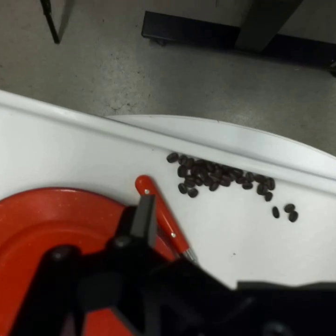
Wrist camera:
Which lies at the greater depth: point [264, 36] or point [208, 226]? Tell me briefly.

Farther: point [264, 36]

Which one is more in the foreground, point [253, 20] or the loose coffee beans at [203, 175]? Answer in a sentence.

The loose coffee beans at [203, 175] are nearer the lens.

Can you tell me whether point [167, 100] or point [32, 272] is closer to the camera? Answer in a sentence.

Point [32, 272] is closer.

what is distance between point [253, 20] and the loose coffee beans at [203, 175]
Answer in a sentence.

It comes to 51.7 centimetres.

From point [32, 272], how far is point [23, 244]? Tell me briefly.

Just about 3.2 centimetres.

